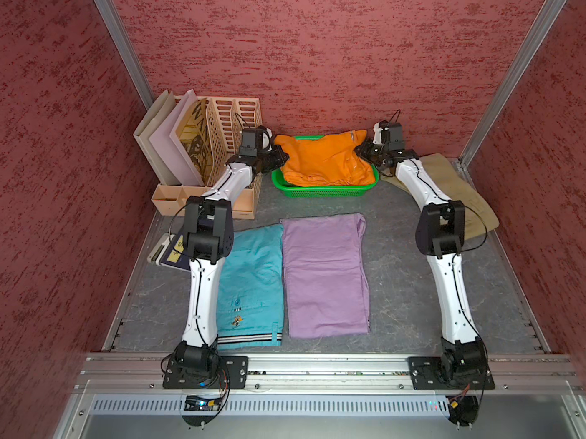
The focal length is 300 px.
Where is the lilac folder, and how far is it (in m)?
(182, 171), 0.975 m
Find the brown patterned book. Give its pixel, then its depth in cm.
(192, 134), 99.8 cm
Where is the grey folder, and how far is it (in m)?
(142, 135), 0.868 m
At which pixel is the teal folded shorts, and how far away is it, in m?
(250, 310), 0.823 m
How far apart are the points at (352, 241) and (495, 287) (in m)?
0.44
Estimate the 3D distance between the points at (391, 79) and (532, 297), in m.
0.80
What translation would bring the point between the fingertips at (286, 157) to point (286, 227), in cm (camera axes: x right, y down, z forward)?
0.2, 24.1, -5.2
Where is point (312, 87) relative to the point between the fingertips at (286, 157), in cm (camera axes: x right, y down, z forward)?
9.0, -23.0, -4.9
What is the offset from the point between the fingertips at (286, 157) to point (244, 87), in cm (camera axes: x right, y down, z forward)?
-13.8, -23.1, -4.6
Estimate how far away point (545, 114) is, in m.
0.86
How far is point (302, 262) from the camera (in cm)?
92.5
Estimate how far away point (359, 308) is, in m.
0.84
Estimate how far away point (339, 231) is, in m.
1.00
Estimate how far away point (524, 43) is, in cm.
89.5
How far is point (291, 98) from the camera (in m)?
1.05
